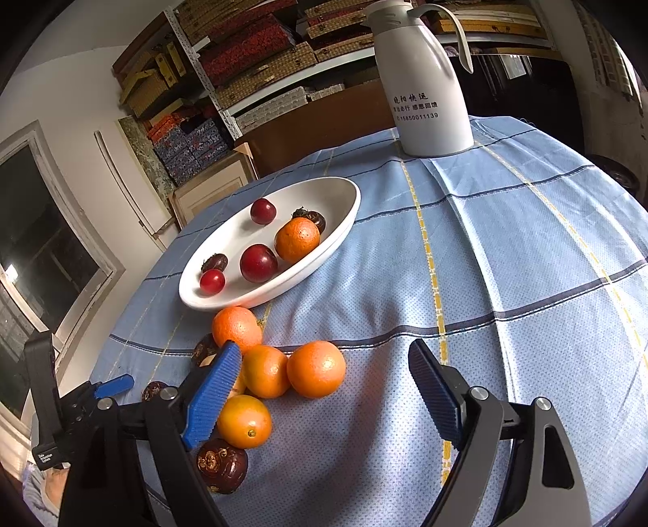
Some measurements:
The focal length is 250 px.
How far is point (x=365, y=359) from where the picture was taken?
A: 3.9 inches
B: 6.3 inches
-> B
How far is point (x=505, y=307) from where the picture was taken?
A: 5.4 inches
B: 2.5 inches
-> A
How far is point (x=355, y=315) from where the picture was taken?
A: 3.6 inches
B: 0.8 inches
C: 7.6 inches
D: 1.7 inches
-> C
